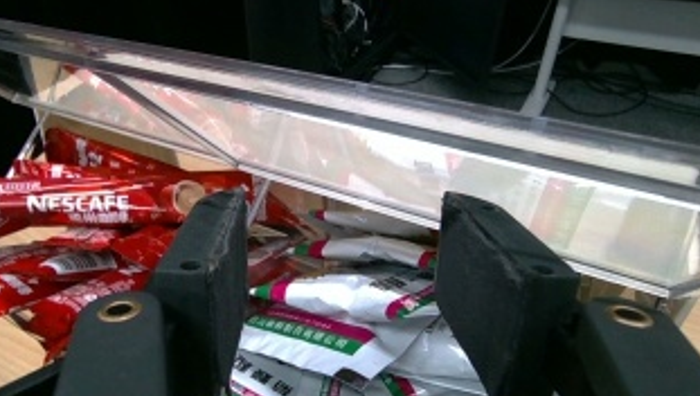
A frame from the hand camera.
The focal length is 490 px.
Of the surface at (444, 59) and the surface at (129, 219), which sits deeper in the scene?
surface at (444, 59)
Of the surface at (372, 70) and the surface at (485, 5), which sits deeper in the scene?
surface at (372, 70)
Of the surface at (638, 68) and the surface at (347, 349), which sits deeper in the scene?
surface at (638, 68)
the depth at the surface at (111, 147)? (in feet)
0.7
